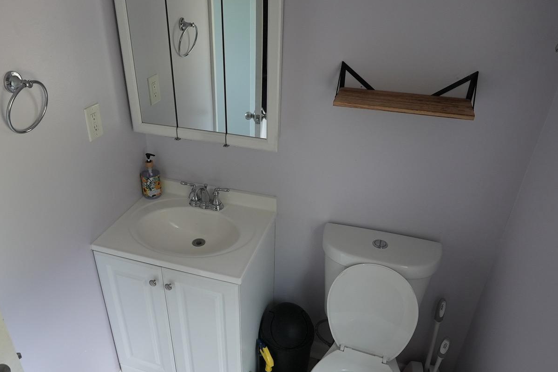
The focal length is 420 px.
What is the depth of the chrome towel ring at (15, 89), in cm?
118.9
